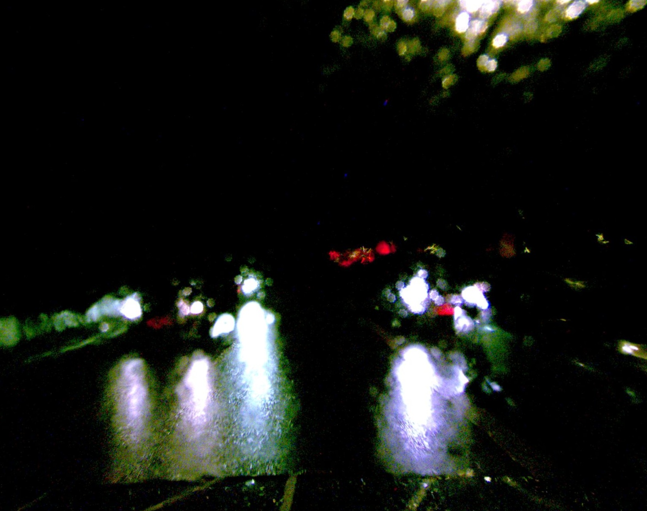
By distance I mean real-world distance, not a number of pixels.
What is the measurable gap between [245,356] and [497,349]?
186 inches

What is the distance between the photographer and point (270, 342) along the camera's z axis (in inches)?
355

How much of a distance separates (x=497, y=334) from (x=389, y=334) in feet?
16.0

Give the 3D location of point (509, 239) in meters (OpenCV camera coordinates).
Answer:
(13.70, -1.18, 31.33)

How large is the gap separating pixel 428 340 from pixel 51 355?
7.54 meters

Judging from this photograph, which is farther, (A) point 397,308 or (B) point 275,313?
(B) point 275,313

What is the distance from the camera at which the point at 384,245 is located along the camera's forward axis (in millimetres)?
31609

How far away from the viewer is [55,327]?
912cm

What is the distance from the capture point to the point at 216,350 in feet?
27.1

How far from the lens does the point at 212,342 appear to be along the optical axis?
8.91m

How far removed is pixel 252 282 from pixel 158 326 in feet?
38.2

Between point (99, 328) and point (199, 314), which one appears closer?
point (199, 314)

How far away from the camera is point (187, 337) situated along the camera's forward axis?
8.14m

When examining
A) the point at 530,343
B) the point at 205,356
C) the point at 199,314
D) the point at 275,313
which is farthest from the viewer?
the point at 275,313

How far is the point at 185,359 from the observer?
7472 millimetres

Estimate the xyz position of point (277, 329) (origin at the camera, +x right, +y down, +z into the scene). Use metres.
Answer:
(-1.26, 1.98, 10.85)

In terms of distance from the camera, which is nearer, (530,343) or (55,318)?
(530,343)

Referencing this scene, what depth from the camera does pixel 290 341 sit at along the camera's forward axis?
9161 mm

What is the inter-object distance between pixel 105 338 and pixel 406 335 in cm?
708

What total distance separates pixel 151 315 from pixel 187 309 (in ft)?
2.31

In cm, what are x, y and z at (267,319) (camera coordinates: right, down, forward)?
(-178, 201, 1269)

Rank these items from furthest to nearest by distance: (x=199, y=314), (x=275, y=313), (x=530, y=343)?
1. (x=275, y=313)
2. (x=199, y=314)
3. (x=530, y=343)

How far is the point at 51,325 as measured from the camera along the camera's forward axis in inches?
354
